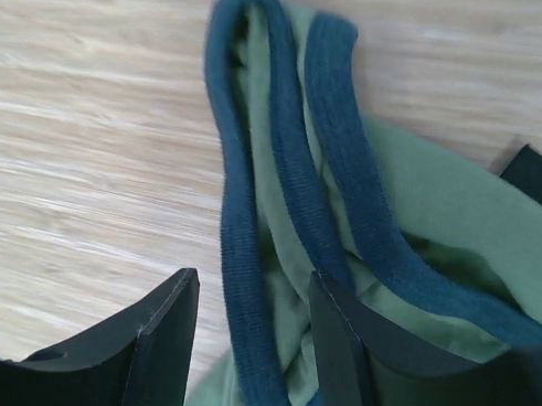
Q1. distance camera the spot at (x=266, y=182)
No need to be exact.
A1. It's about 17 centimeters away.

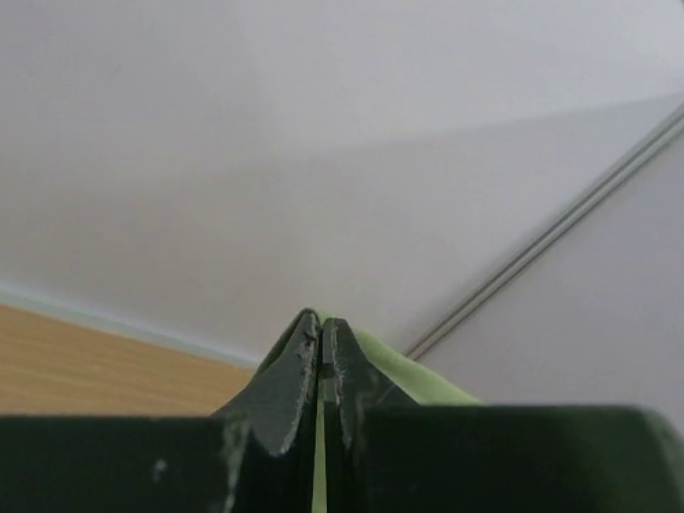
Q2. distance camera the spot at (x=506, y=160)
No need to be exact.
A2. It's about 90 centimeters away.

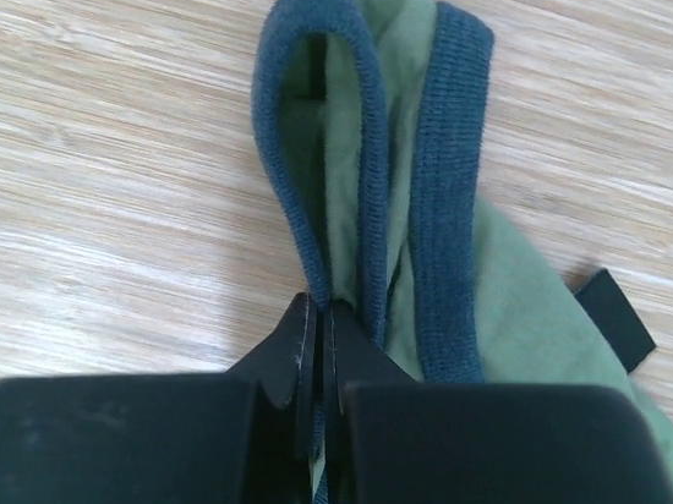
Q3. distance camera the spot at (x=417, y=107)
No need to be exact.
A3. It's about 13 centimeters away.

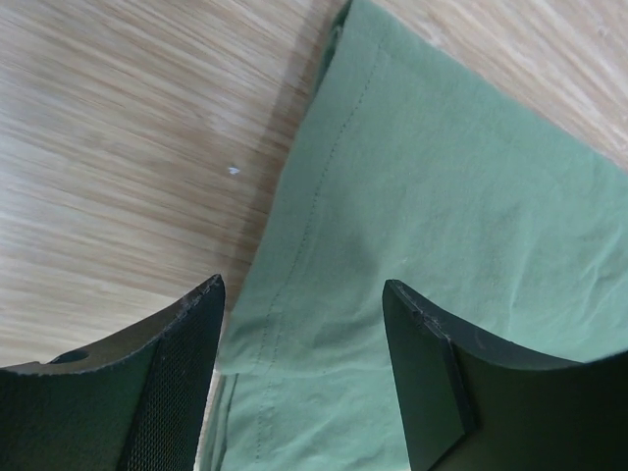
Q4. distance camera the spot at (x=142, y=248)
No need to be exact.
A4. It's about 14 centimeters away.

